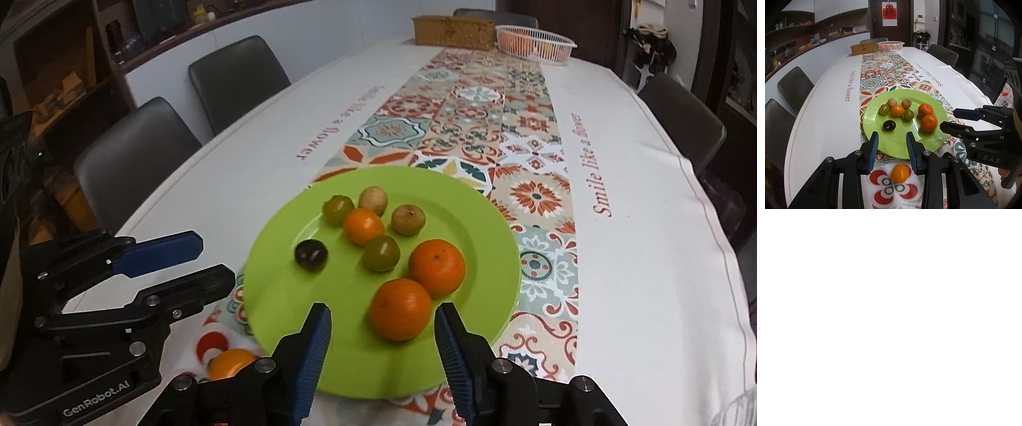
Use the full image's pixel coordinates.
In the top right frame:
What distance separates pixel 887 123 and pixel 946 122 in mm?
126

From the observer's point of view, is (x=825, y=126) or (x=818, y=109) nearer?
(x=825, y=126)

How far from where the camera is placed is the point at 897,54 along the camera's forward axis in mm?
723

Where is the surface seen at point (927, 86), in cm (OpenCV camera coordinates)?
(13.8, -8.7, 36.5)

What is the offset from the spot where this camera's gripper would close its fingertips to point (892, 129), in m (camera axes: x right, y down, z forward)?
(0.002, 0.010, 0.086)

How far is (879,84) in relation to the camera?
0.378 metres

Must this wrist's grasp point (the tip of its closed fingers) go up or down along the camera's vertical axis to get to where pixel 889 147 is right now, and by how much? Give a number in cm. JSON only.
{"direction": "down", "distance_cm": 4.2}

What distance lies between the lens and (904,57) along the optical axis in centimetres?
65.1

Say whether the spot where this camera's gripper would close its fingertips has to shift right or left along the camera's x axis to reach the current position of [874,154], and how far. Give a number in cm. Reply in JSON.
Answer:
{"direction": "left", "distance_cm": 1.8}

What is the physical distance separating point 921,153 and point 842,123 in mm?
242

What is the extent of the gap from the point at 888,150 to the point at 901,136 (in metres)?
0.049

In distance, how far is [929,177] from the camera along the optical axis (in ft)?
0.159

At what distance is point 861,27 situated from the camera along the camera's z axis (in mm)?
1364

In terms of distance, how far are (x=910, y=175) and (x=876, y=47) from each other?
964mm

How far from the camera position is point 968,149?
0.230 feet

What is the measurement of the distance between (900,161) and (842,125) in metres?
0.180

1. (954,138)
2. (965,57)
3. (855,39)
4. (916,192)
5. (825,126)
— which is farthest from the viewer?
(965,57)

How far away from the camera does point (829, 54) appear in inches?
52.92

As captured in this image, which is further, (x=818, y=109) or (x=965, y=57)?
(x=965, y=57)

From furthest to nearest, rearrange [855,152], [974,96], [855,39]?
[855,39] > [974,96] > [855,152]

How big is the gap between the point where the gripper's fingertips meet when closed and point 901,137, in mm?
93

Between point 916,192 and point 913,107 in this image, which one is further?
point 913,107

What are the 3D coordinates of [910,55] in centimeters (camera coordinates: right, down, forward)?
(13.9, -41.7, 68.8)

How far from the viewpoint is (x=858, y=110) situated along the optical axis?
283 millimetres

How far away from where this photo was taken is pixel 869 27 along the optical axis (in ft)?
4.679

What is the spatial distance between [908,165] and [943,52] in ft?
2.686

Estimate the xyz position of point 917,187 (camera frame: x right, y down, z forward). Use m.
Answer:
(0.048, 0.148, 0.139)
